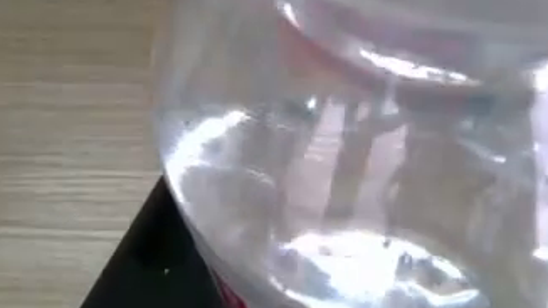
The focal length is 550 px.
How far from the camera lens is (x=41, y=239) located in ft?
0.83

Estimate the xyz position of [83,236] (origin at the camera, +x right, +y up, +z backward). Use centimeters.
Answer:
(-8.3, -3.6, -24.9)

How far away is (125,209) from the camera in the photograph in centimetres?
25.0

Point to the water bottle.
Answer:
(441, 162)

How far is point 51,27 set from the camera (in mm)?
289

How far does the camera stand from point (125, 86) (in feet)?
0.89

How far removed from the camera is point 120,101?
26.8 centimetres

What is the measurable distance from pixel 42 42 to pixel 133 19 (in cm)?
4.8

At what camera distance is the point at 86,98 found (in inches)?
10.71

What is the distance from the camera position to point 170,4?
28.2 centimetres

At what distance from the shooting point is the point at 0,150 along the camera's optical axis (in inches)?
10.62

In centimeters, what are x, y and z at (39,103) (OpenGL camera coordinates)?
(-11.3, 2.5, -27.5)
